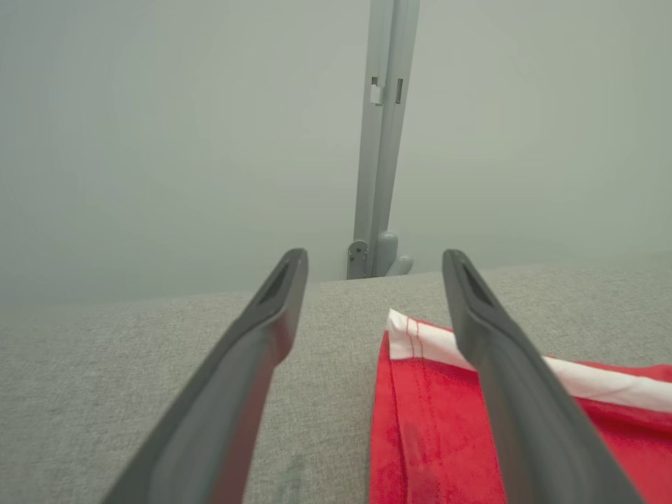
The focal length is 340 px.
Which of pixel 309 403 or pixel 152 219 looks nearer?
pixel 309 403

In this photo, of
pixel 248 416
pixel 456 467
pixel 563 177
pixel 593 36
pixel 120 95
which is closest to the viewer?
pixel 248 416

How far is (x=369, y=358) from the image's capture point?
21.5cm

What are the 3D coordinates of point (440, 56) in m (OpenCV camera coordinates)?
(0.153, -0.286, 0.477)

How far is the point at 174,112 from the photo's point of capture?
1.457 ft

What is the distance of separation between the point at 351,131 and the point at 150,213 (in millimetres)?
312

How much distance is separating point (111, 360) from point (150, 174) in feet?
1.113

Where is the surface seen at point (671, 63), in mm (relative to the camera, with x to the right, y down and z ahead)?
(608, -343, 537)

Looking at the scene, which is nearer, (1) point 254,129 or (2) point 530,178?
(1) point 254,129

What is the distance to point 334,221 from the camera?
0.572 m

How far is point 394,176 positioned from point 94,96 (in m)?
0.420

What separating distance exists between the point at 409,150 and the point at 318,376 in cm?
43.9

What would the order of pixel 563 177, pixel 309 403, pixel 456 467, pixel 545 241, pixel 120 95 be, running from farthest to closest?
pixel 545 241, pixel 563 177, pixel 120 95, pixel 309 403, pixel 456 467

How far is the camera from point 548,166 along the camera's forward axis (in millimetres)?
604

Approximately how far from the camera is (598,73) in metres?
0.527

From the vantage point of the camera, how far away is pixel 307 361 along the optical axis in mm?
213

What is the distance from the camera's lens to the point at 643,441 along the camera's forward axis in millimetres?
148

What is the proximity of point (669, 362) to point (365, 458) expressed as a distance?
0.222m

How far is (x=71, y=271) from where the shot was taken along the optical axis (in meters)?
0.529

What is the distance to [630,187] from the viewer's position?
66.7 centimetres

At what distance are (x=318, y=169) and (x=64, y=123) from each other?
320 mm

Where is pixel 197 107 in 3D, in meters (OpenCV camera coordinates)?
(-0.177, -0.186, 0.446)

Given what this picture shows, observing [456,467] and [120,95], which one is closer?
[456,467]
